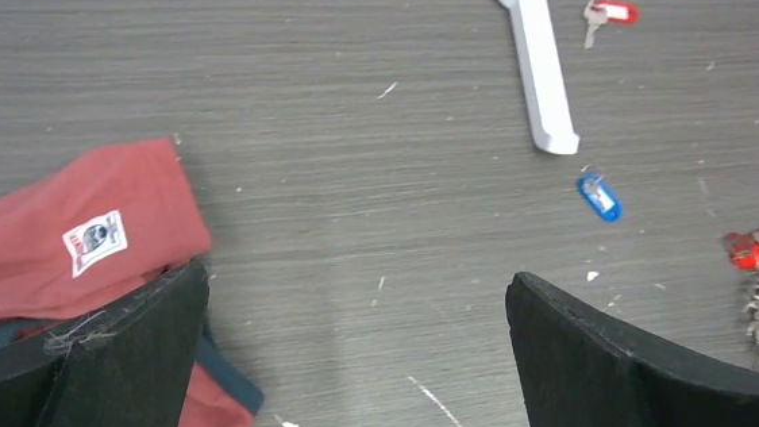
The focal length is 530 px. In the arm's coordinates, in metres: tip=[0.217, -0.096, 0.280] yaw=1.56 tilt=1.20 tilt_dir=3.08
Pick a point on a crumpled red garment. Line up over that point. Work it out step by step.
Crumpled red garment: pixel (80, 230)
Going straight down, the gripper lands at: (311, 349)
Gap right in the picture ≈ -0.163 m
Gap up in the picture ≈ 0.071 m
Picture right, in the arm's axes = (cos(yaw), sin(yaw)) = (cos(1.56), sin(1.56)) = (0.011, 1.000)
Picture up, in the arm's axes = (-sin(yaw), cos(yaw)) = (-1.000, 0.011)
Move = gap right · picture right + gap up · picture up = -0.163 · (0.011, 1.000) + 0.071 · (-1.000, 0.011) = (-0.073, -0.162) m
Goal = tip + move = (0.217, -0.096) + (-0.073, -0.162) = (0.144, -0.258) m
Distance to move = √((-0.073)² + (-0.162)²) = 0.178 m
Lined up before the move (within 0.02 m)? 0.178 ≥ 0.02, so no
